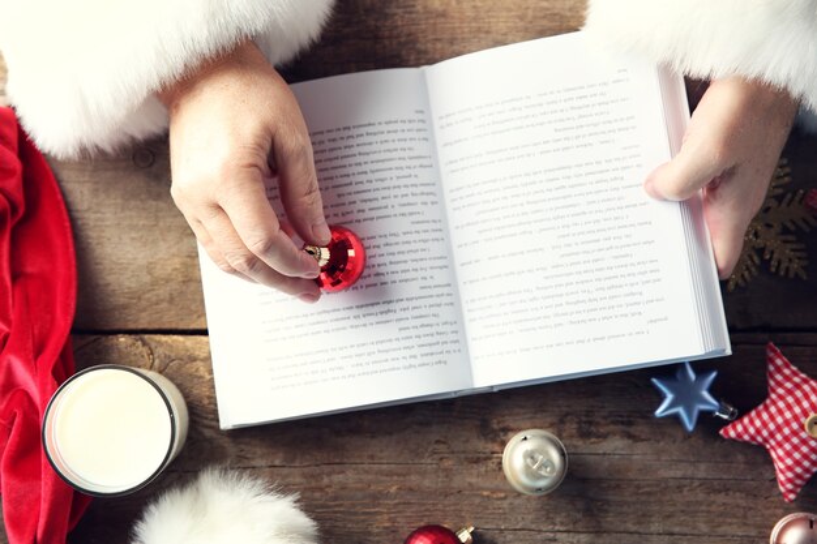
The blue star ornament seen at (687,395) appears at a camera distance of 27 inches.
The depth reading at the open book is 27 inches.
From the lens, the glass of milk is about 27 inches away.
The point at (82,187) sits 29 inches from the camera.
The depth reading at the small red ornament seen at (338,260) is 27 inches.
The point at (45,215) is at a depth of 29 inches.
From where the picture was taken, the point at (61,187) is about 29 inches away.
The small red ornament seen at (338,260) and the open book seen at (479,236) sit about 3 inches from each other.
